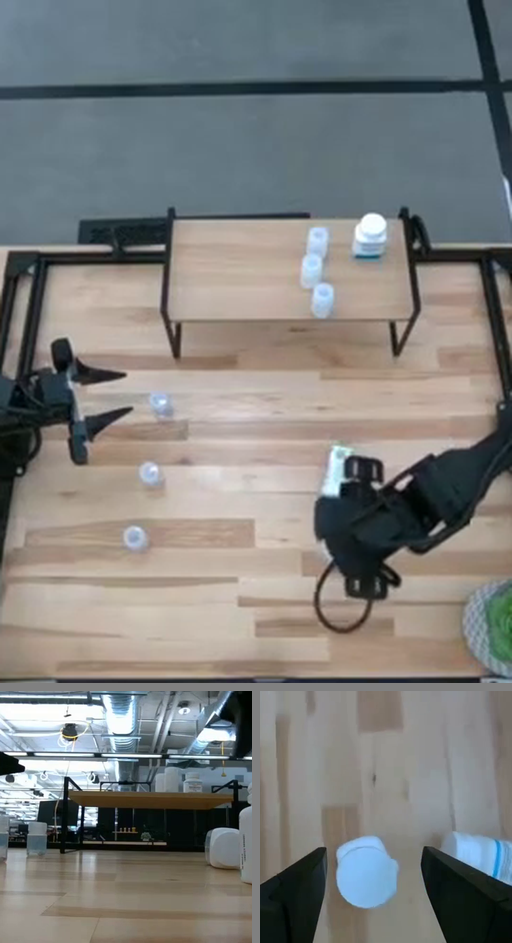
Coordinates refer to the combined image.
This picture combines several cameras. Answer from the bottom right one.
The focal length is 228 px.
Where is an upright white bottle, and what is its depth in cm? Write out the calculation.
Pixel: (366, 881)
Edges: (336, 872), (397, 872)
Size in the image = 397 − 336 = 61 px
Actual size ≈ 3.9 cm
Depth = focal length × actual size ÷ size in the image = 228 × 3.9 ÷ 61 = 14.6 cm
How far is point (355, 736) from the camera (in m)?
0.235
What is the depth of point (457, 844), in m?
0.185
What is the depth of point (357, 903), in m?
0.145
